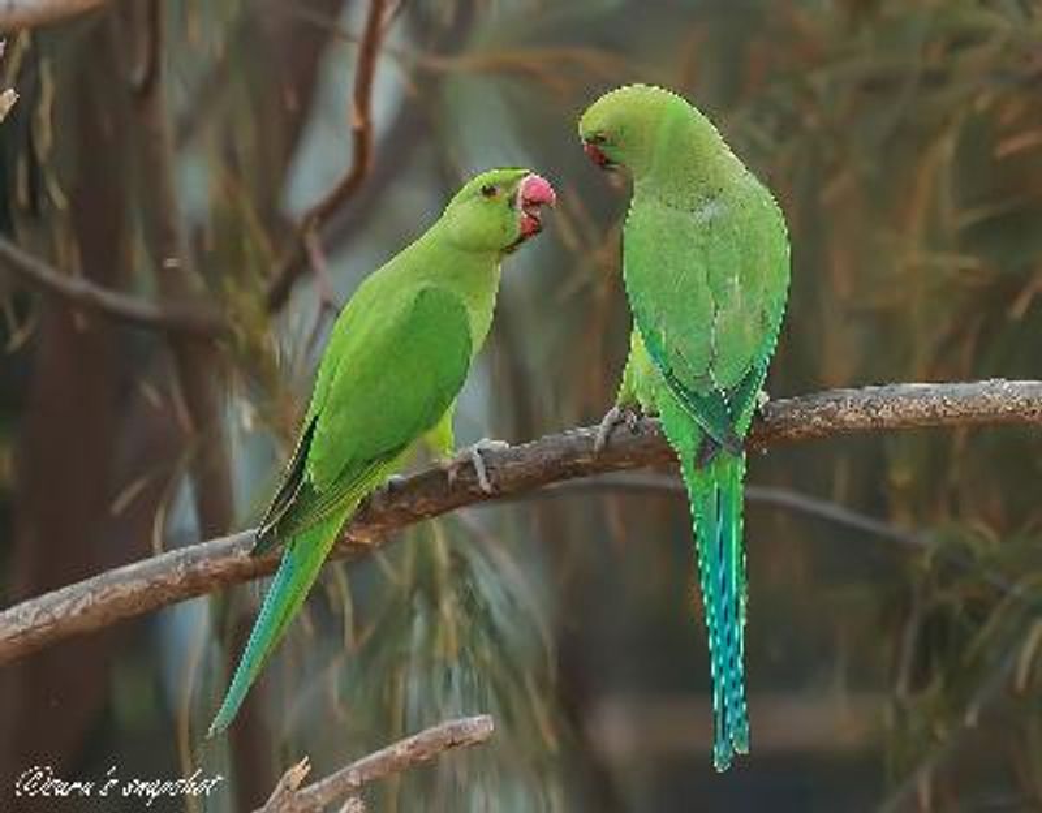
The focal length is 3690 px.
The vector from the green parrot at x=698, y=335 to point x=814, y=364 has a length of 0.75 meters.
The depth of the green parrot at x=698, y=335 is 1.97 meters.
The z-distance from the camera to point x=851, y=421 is 1.94 meters.
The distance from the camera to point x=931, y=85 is 2.64 meters.
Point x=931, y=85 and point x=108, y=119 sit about 0.60 meters from each other.
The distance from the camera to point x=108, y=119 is 2.73 meters.
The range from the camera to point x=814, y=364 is 2.71 meters.
